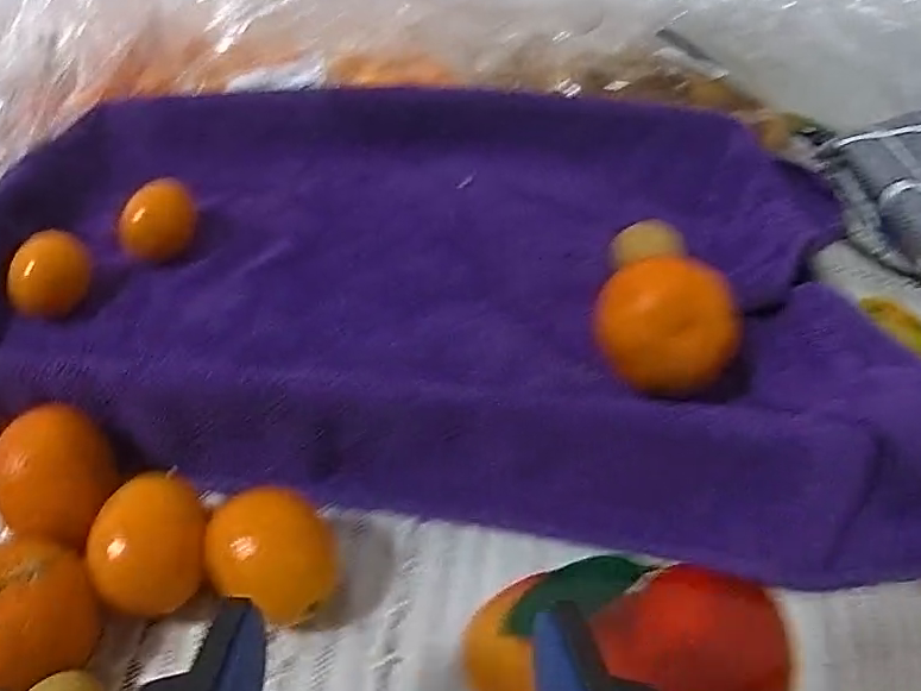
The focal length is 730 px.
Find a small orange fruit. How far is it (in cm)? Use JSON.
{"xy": [267, 544], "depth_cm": 16.2}
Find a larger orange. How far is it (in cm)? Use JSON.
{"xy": [50, 473], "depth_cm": 17.4}
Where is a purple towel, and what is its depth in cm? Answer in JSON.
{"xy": [367, 328], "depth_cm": 24.4}
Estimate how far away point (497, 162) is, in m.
0.32
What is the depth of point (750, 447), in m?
0.16
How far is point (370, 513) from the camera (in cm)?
19.7
